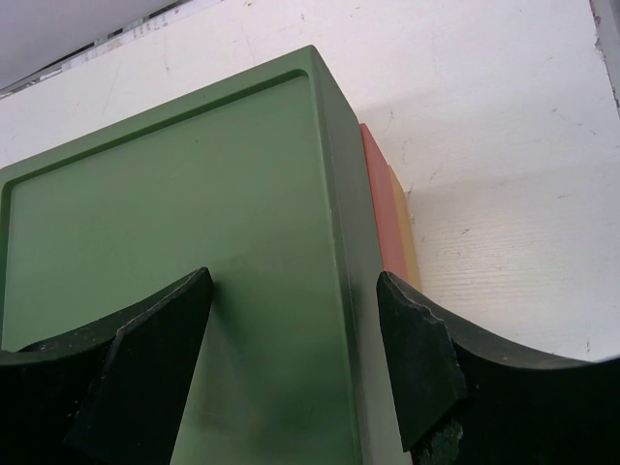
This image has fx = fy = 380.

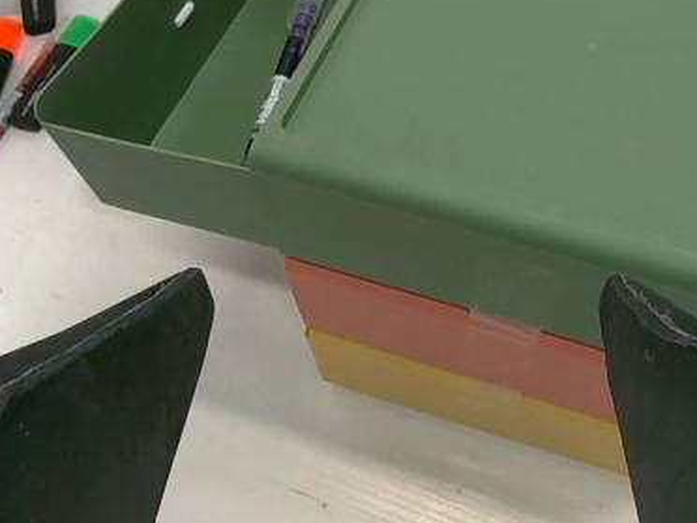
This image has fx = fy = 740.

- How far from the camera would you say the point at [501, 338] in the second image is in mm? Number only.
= 298
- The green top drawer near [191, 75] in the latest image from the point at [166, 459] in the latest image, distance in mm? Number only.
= 261
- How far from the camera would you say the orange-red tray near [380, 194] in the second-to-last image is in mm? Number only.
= 207
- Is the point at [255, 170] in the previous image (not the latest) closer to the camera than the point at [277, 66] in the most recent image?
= Yes
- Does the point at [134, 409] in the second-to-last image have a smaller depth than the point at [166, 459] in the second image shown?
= Yes
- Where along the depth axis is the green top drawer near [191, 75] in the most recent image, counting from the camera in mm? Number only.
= 359
